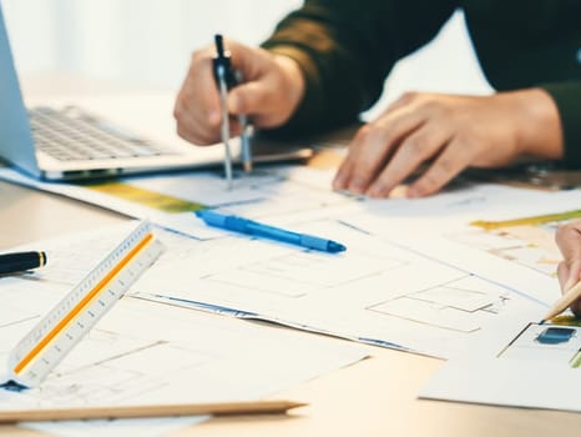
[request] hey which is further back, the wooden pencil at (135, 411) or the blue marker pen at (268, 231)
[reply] The more distant is the blue marker pen.
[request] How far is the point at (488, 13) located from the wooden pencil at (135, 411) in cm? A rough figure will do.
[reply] Roughly 90 centimetres in a straight line.
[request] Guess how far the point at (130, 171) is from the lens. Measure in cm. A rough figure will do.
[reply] Roughly 156 centimetres.
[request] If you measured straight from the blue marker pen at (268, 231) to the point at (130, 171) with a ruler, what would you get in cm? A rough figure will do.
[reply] About 27 centimetres apart.
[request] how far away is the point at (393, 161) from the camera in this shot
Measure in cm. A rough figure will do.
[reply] Close to 151 centimetres.
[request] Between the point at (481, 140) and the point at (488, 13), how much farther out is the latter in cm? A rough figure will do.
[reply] 30 centimetres farther.
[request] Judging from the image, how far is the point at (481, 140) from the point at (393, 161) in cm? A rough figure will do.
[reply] Around 8 centimetres.
